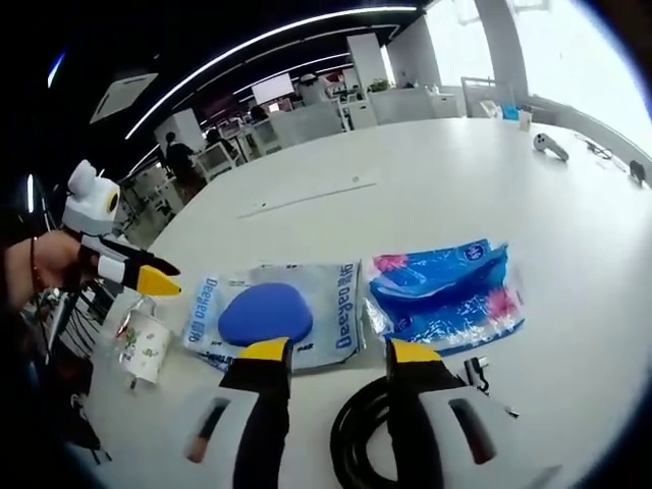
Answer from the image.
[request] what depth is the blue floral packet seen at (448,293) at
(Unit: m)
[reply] ~0.155 metres
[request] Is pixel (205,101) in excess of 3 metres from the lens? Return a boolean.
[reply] true
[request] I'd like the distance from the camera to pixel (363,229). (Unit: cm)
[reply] ~28.5 centimetres
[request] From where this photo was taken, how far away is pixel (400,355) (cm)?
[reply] ~8.8 centimetres
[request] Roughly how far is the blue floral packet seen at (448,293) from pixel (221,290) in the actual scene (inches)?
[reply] ~10.1 inches
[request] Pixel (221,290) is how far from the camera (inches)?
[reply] ~9.7 inches
